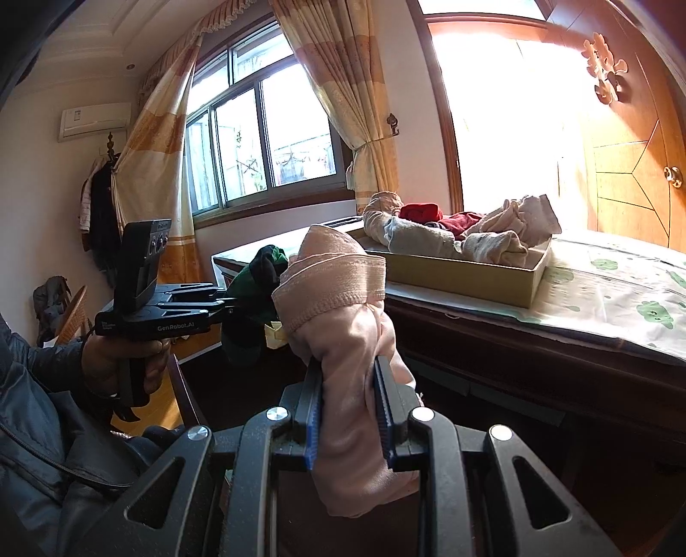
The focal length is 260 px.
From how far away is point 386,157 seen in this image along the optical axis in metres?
1.121

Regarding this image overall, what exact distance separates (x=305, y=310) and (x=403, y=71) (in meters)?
1.402

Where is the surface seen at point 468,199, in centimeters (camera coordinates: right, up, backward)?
(62.4, 49.0, -119.0)

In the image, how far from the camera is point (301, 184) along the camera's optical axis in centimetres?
142.9

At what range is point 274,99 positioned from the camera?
1302 millimetres

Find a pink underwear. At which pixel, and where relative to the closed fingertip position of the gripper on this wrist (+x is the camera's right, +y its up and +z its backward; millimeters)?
(343, 309), offset (-3, 31, 25)

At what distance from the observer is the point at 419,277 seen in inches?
8.89

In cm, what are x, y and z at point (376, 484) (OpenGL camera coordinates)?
(1.2, -8.1, -9.1)

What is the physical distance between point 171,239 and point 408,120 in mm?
1691

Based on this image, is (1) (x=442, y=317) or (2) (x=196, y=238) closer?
(1) (x=442, y=317)

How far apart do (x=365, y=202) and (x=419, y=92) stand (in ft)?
2.107

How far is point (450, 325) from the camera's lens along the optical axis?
0.570 feet

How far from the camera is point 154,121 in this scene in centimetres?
118.8

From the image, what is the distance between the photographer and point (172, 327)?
0.562ft

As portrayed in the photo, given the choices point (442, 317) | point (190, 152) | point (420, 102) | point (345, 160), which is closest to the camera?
point (442, 317)

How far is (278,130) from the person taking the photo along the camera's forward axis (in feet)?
4.569

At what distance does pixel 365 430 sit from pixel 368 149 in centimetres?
126.1

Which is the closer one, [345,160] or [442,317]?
[442,317]
